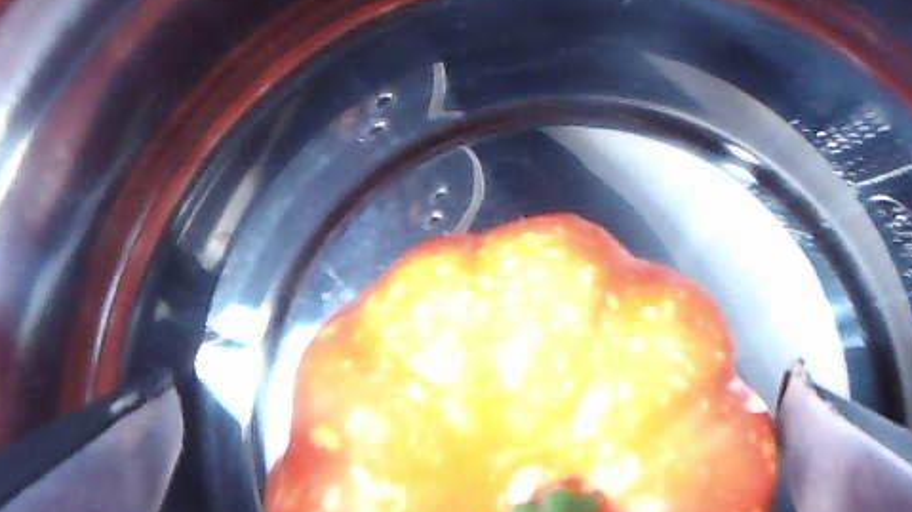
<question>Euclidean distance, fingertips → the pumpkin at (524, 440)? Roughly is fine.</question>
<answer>0.02 m.</answer>
